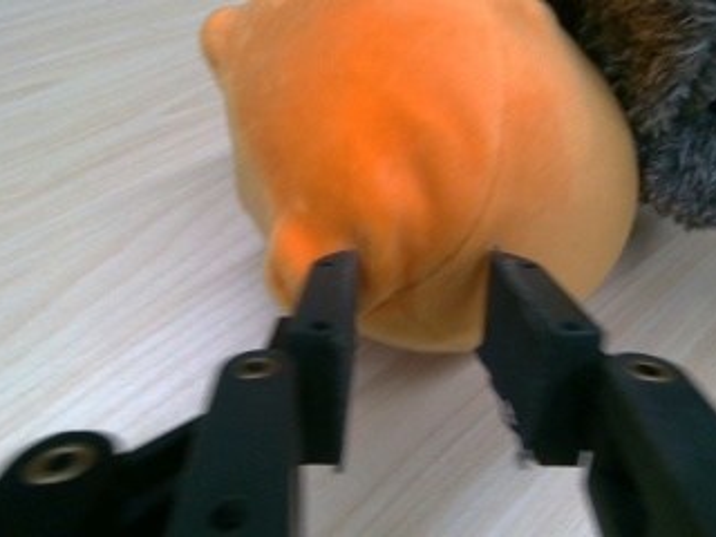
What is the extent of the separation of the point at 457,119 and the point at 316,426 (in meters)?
0.079

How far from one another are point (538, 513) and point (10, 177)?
0.256 m

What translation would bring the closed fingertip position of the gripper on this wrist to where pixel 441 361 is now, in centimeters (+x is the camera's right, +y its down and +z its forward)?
(1.6, 2.7, 6.7)

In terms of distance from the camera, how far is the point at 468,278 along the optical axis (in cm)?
11.5

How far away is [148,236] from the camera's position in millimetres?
209

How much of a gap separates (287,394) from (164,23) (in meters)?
0.298

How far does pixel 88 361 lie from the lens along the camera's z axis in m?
0.178

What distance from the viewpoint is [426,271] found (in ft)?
0.362

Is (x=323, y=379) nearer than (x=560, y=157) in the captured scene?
Yes

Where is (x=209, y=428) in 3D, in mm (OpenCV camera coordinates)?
(-18, 20, 61)

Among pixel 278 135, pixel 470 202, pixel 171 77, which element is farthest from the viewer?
pixel 171 77

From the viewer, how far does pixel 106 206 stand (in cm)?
21.7

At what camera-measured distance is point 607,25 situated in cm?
14.8

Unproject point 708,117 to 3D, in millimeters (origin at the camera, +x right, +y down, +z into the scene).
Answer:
(110, -47, 146)

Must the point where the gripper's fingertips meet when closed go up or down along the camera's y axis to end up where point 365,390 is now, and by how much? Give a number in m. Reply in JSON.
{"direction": "down", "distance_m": 0.036}

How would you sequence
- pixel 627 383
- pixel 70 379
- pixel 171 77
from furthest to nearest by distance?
pixel 171 77 > pixel 70 379 > pixel 627 383

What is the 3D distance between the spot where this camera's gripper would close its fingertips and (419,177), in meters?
0.031

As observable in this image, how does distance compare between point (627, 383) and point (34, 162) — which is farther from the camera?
point (34, 162)

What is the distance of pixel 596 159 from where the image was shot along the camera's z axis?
0.131 m

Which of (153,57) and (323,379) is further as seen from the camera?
(153,57)

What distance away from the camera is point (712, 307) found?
19.5cm

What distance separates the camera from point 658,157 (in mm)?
149

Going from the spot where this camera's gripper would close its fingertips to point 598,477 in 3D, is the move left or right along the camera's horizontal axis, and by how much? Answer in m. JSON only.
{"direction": "right", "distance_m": 0.022}

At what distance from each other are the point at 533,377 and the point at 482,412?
0.098m

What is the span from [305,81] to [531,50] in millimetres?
59

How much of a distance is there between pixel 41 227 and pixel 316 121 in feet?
0.494

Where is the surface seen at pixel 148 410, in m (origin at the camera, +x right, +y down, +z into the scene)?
(-0.071, 0.049, 0.169)
